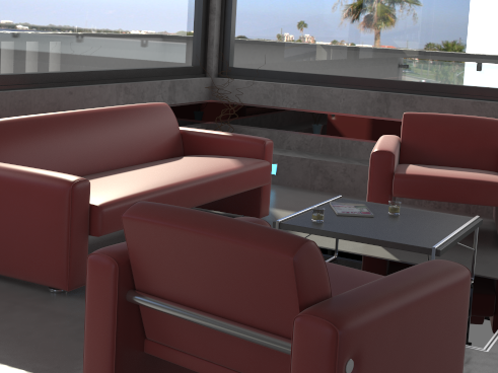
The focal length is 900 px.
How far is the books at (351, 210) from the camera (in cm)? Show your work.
Edges: (331, 208), (370, 210)
Physical size ≈ 24.7 cm
Size in the image = sqrt((370 - 331)^2 + (210 - 208)^2) = 39 px
Depth = focal length * physical size / size in the image = 900 * 24.7 / 39 = 570.0 cm
